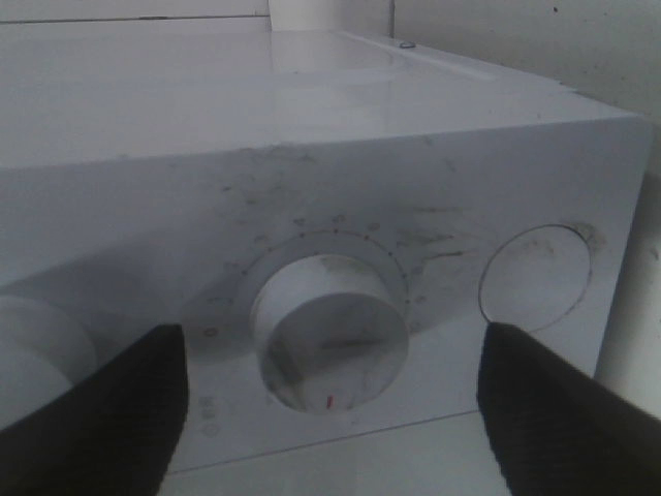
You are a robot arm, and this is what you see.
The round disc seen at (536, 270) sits 146 mm from the camera.
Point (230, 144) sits 115 mm from the camera.
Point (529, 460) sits 97 mm from the camera.
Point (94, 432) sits 77 mm from the camera.
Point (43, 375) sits 105 mm from the camera.
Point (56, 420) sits 78 mm from the camera.
